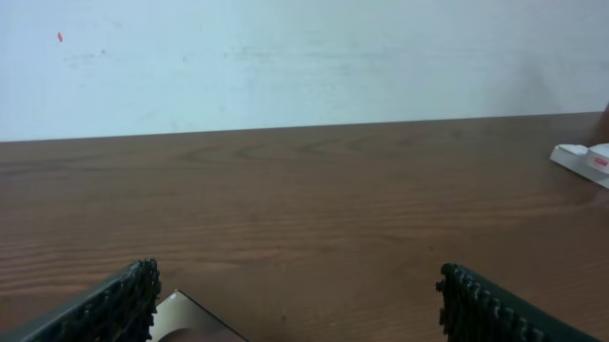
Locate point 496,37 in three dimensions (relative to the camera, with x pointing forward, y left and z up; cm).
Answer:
(67.7, -41.8, 29.7)

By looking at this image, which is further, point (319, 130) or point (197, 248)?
point (319, 130)

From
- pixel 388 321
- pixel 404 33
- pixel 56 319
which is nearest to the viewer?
pixel 56 319

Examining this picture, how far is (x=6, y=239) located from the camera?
12.80 inches

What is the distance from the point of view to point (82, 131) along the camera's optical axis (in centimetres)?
53.7

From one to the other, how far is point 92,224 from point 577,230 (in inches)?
23.78

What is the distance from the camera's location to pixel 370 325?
26.7cm

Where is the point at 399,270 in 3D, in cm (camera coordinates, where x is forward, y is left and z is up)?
(32.4, -9.7, -10.4)

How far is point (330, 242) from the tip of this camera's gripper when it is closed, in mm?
264

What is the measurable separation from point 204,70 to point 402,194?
0.395 meters

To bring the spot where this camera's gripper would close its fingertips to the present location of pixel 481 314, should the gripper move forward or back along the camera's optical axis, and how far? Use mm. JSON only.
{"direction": "back", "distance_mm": 20}

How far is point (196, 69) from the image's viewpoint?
1.765 ft

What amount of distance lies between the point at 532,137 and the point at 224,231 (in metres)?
0.695

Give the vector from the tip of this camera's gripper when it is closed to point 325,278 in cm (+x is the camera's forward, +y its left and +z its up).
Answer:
(21.3, -2.0, -7.3)

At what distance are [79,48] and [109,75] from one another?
0.173ft

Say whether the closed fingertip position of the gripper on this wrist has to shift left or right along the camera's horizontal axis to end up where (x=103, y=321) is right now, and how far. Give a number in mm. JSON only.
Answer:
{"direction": "left", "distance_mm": 45}

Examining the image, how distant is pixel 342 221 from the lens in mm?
386

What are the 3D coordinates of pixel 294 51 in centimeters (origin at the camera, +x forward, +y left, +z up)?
(56.9, 2.3, 22.1)

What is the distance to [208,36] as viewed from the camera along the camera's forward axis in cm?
51.7

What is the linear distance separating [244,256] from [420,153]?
0.389m

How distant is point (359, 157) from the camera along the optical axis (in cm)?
54.4

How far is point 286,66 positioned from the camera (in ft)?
1.895

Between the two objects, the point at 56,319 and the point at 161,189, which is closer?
the point at 56,319

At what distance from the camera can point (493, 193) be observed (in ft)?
1.535

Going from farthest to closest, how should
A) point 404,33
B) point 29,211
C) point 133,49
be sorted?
point 404,33 > point 133,49 > point 29,211

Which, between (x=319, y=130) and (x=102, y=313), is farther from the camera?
(x=319, y=130)

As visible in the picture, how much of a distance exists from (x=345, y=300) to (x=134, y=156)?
0.402 meters
